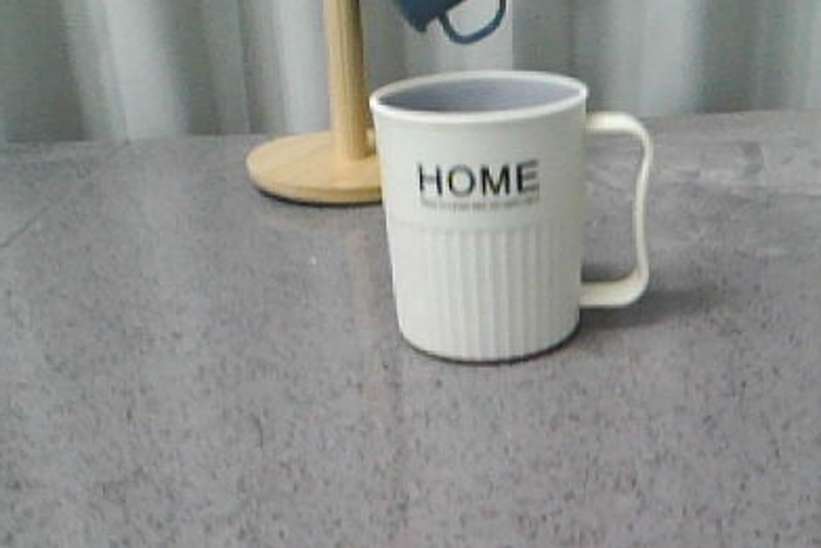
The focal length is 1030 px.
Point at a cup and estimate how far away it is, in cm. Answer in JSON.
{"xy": [479, 145], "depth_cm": 36.4}
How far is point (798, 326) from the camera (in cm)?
42.7
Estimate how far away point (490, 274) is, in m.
0.387
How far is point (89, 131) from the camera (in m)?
0.773
